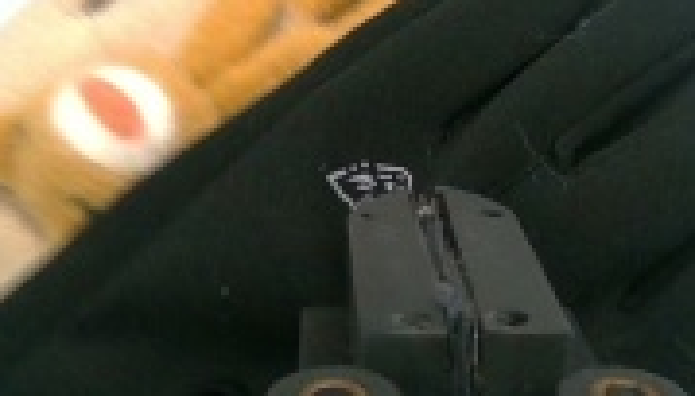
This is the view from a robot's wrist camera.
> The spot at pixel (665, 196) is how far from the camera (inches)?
5.3in
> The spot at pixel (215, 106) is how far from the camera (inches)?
6.4in
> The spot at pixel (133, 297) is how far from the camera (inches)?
4.5in
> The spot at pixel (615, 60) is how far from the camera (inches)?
6.0in
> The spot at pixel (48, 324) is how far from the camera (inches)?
4.4in
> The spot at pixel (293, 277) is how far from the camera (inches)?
4.8in
